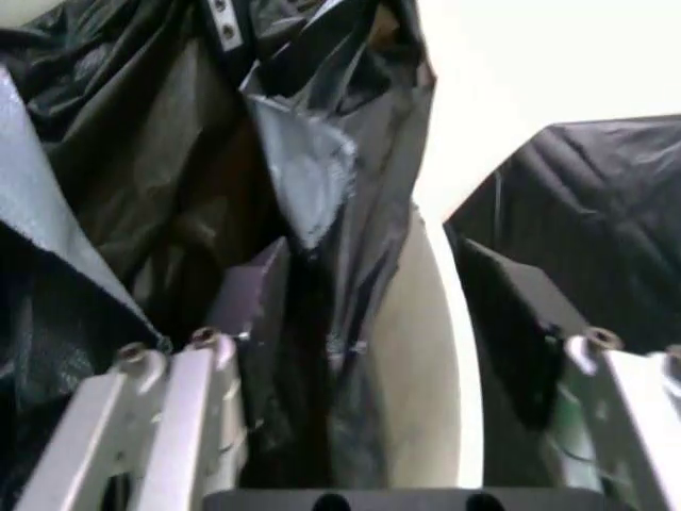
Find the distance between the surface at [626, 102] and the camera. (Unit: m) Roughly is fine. That's 0.31 m.
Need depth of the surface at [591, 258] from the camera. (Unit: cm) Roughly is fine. Around 30 cm.
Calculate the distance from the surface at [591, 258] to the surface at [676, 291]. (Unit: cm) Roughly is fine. They're about 6 cm apart.
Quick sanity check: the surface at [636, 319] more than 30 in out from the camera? no
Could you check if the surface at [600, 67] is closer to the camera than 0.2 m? no
